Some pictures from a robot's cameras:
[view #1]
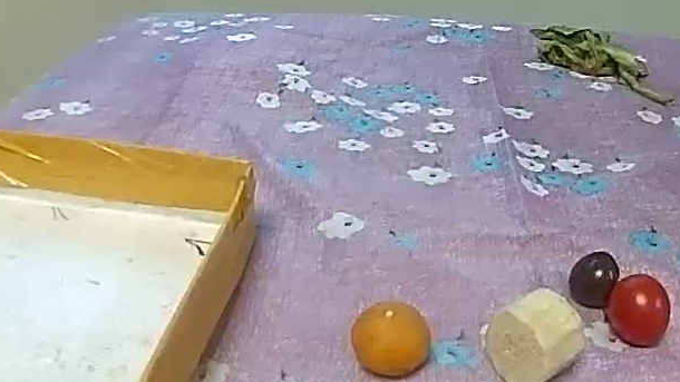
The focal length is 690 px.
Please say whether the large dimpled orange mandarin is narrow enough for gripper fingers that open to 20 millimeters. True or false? false
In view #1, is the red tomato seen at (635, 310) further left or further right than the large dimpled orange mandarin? right
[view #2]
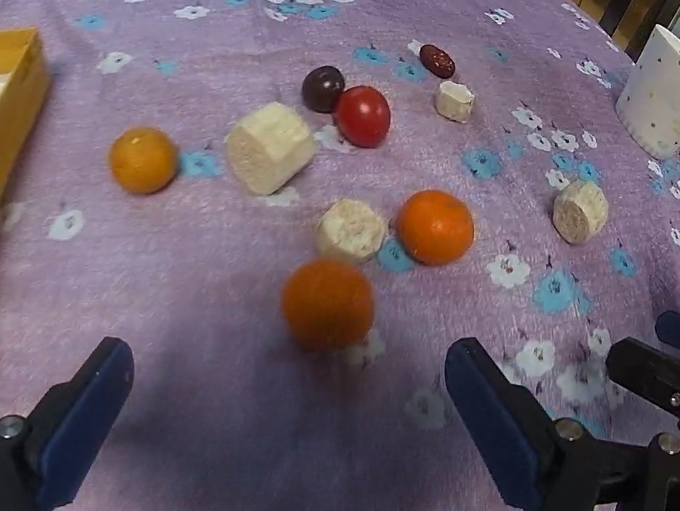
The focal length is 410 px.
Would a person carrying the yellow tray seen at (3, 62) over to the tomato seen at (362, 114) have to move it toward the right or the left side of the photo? right
